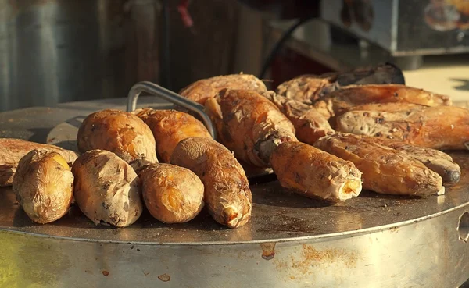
Prompt: the depth at the curved metal handle at column 171, row 99? Tell me briefly.
Response: That's 1.38m.

Prompt: Can you estimate how long the golden brown potato at column 375, row 97 is? Tell me briefly.
Response: I'd put the golden brown potato at column 375, row 97 at 0.17m.

Prompt: Compute the depth of the golden brown potato at column 375, row 97 in camera coordinates. Tell me briefly.
Response: That's 1.45m.

